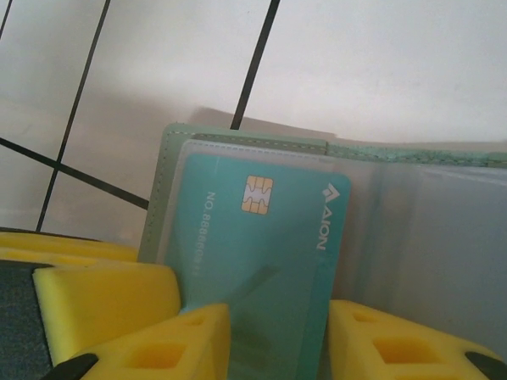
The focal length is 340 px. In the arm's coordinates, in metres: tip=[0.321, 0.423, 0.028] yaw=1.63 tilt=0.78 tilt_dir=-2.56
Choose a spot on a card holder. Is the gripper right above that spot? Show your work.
Card holder: pixel (441, 226)
Going straight down, the gripper lands at: (278, 319)
Offset right in the picture ≈ 0.044 m
Offset up in the picture ≈ 0.024 m
Picture right, in the arm's axes = (cos(yaw), sin(yaw)) = (cos(1.63), sin(1.63)) = (-0.059, 0.998)
Picture up, in the arm's axes = (-sin(yaw), cos(yaw)) = (-0.998, -0.059)
Move = offset right · picture right + offset up · picture up = 0.044 · (-0.059, 0.998) + 0.024 · (-0.998, -0.059) = (-0.027, 0.042) m
New position = tip + move = (0.321, 0.423) + (-0.027, 0.042) = (0.294, 0.465) m
Distance to move = √((-0.027)² + 0.042²) = 0.050 m
Lined up (within 0.02 m)? 0.050 ≥ 0.02, so no
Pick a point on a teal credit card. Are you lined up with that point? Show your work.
Teal credit card: pixel (263, 235)
Going straight down, the gripper lands at: (278, 319)
Offset right in the picture ≈ -0.004 m
Offset up in the picture ≈ 0.024 m
Picture right, in the arm's axes = (cos(yaw), sin(yaw)) = (cos(1.63), sin(1.63)) = (-0.059, 0.998)
Picture up, in the arm's axes = (-sin(yaw), cos(yaw)) = (-0.998, -0.059)
Move = offset right · picture right + offset up · picture up = -0.004 · (-0.059, 0.998) + 0.024 · (-0.998, -0.059) = (-0.024, -0.005) m
New position = tip + move = (0.321, 0.423) + (-0.024, -0.005) = (0.297, 0.418) m
Distance to move = √((-0.024)² + (-0.005)²) = 0.025 m
Lined up (within 0.02 m)? 0.025 ≥ 0.02, so no
